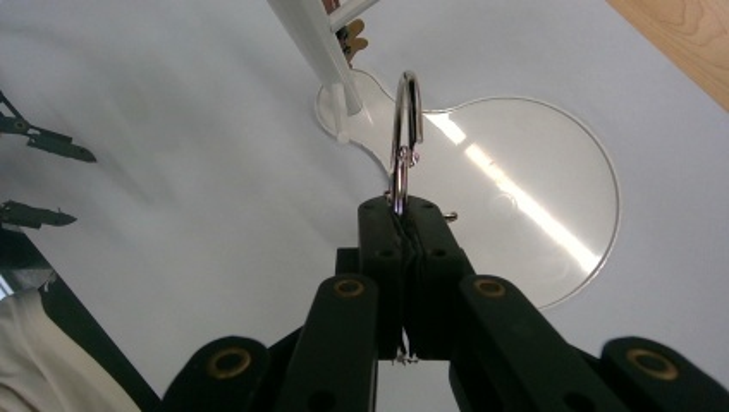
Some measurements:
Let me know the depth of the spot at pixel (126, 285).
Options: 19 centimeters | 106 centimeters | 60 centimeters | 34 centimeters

34 centimeters

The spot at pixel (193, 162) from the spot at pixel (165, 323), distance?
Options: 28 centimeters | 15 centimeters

15 centimeters

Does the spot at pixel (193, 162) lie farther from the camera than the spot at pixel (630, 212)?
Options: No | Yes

Yes

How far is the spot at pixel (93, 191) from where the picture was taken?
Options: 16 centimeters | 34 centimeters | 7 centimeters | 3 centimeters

34 centimeters

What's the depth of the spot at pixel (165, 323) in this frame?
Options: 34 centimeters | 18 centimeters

34 centimeters

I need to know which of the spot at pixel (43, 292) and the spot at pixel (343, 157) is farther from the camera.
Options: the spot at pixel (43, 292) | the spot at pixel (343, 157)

the spot at pixel (43, 292)

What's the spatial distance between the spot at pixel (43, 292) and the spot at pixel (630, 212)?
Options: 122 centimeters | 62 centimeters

62 centimeters

